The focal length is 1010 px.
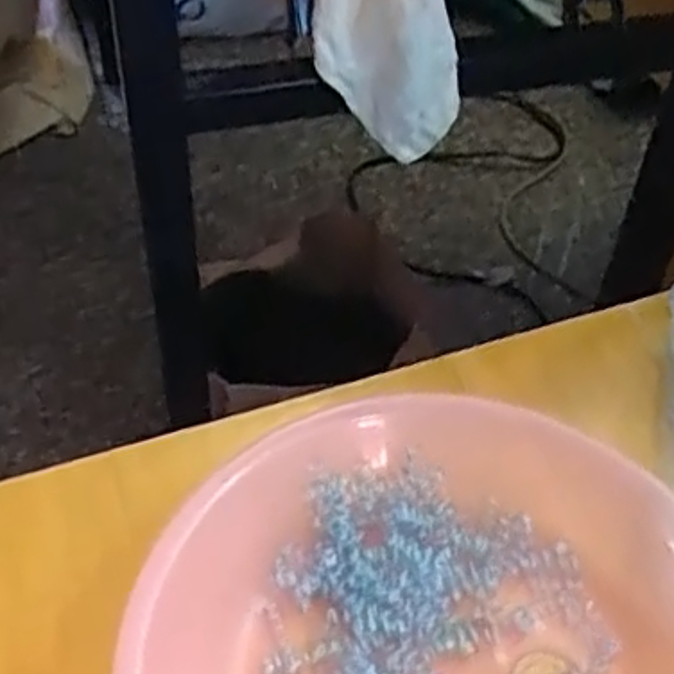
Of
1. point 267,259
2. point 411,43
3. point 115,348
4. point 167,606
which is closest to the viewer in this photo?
point 167,606

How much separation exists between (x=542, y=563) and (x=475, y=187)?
3.542 feet

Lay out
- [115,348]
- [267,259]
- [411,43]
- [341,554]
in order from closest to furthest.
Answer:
[341,554] → [411,43] → [267,259] → [115,348]

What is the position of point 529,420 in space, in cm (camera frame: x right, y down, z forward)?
(6.8, 2.9, 35.9)

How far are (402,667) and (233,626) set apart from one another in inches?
2.18

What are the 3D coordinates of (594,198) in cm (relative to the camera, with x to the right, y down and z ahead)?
(33.4, -18.0, 130.0)

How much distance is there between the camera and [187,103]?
0.55 meters

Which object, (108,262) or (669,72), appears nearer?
(669,72)

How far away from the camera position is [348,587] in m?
0.34

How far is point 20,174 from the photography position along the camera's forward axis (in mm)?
1344

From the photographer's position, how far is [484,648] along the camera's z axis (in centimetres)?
33.7

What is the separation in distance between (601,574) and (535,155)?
1.11m

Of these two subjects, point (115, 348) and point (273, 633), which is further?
point (115, 348)

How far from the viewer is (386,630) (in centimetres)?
33.2

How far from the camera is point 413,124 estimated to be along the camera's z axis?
55.9 centimetres

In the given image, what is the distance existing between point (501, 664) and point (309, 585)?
0.223 feet

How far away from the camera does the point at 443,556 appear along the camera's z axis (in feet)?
1.15

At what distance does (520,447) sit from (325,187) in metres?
1.05

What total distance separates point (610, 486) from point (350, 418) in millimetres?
94

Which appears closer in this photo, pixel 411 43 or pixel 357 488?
pixel 357 488

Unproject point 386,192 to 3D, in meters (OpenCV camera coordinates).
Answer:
(0.069, -0.201, 1.395)

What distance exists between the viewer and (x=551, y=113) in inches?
55.05

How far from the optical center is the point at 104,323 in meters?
1.14
